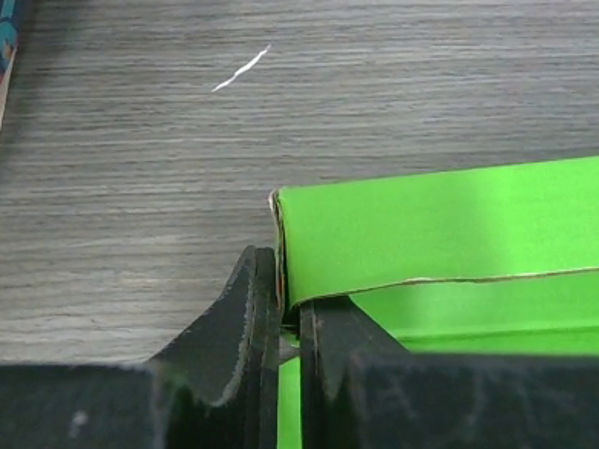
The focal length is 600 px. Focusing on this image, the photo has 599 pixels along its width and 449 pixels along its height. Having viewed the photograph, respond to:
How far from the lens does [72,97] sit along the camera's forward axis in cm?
21.1

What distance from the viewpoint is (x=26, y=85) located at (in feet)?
0.697

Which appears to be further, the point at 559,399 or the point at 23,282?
the point at 23,282

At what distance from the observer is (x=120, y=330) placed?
0.195 metres

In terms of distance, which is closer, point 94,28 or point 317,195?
point 317,195

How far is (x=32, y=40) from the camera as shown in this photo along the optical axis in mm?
216

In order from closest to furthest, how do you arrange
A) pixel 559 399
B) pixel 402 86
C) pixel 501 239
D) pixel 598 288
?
pixel 559 399 < pixel 501 239 < pixel 598 288 < pixel 402 86

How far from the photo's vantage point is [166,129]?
0.679 feet

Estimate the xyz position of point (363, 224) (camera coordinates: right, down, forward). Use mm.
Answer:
(11, 0, 106)

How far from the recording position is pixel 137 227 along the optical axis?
20.1cm

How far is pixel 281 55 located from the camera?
210 mm

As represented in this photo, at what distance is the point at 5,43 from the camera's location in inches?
6.71

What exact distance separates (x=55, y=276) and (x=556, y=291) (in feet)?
0.521

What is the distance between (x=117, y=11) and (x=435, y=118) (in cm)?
12.1

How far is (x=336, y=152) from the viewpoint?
203mm

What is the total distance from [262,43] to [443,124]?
7.0 cm

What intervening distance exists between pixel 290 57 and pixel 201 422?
180mm

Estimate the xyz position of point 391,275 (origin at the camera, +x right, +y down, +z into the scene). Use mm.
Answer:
(16, 9, 104)

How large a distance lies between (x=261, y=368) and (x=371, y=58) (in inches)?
5.89

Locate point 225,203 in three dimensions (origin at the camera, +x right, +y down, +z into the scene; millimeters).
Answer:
(-25, -7, 201)

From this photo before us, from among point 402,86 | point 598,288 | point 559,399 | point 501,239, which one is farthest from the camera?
point 402,86

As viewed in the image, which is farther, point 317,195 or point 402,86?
point 402,86

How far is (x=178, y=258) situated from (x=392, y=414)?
17.1 cm
